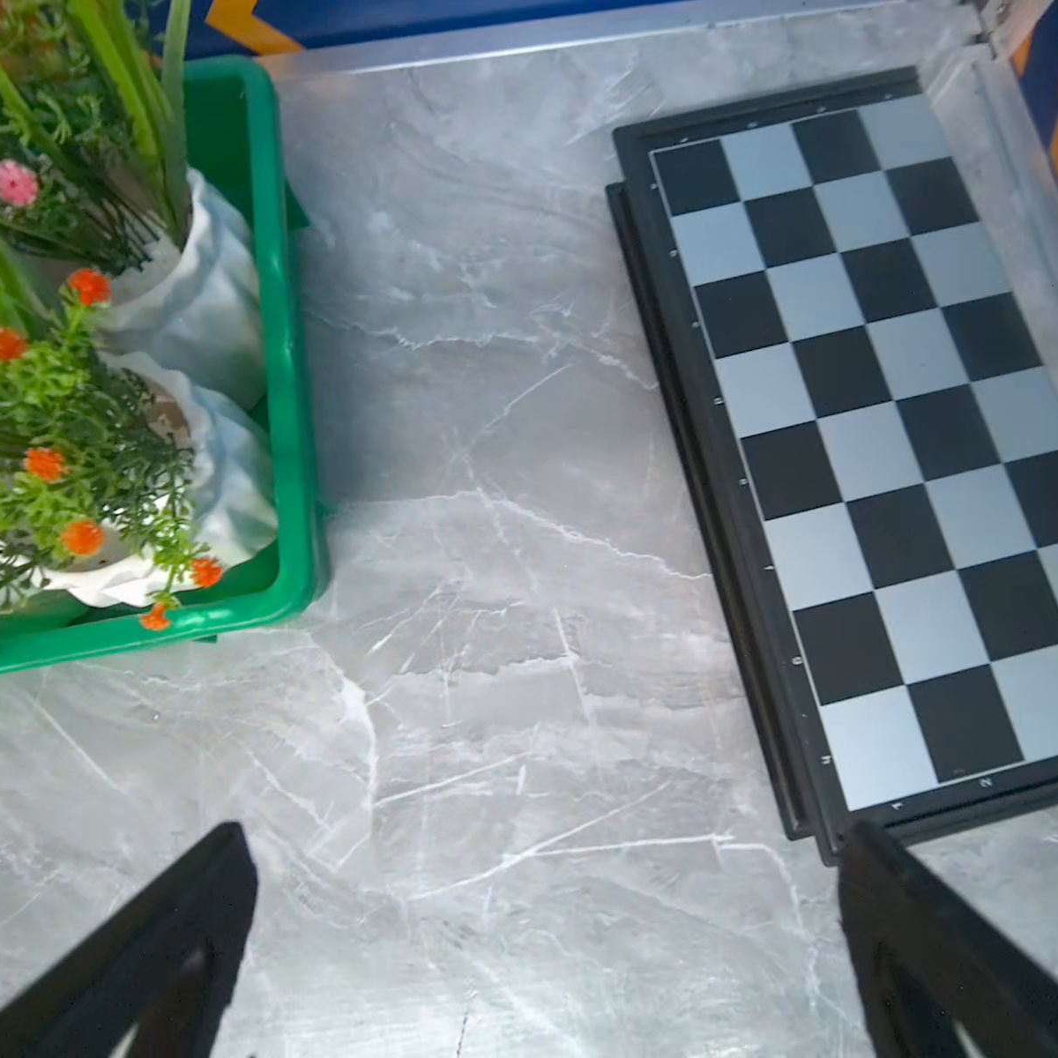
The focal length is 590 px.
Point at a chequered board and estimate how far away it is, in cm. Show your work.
Position in the image: (964, 604)
Edge pixels: (767, 113), (1021, 771)
Size in the image = √((1021 - 767)² + (771 - 113)²) = 705 px
Real size ≈ 29.3 cm
Distance from the camera = focal length · real size / size in the image = 590 · 29.3 / 705 = 24.5 cm
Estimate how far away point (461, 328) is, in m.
0.312
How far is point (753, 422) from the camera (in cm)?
25.9
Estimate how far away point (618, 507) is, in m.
0.290
